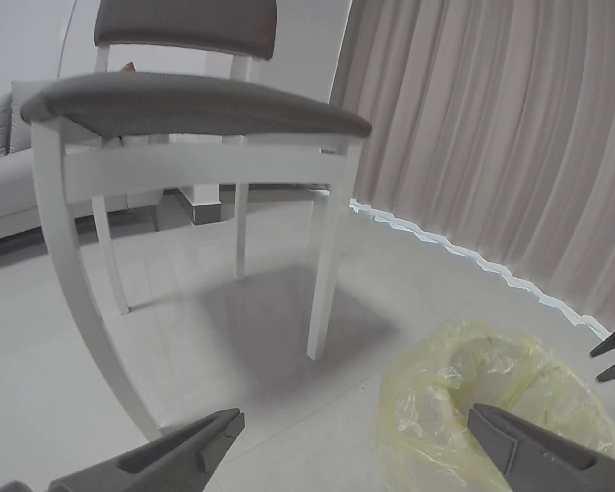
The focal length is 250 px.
Can you tell how far pixel <489, 246> is from the camera?
45.5 inches
Please report the distance between the lens and pixel <475, 175>.
46.6 inches
What's the depth to pixel <292, 334>?
21.5 inches
What is the depth value of pixel <313, 424>?
13.5 inches
How far does pixel <557, 243> lie from the point of view of this shot?
33.7 inches
Estimate, in the real 3D scene, the distance from pixel <292, 334> to pixel <557, 243>.
52.4 inches
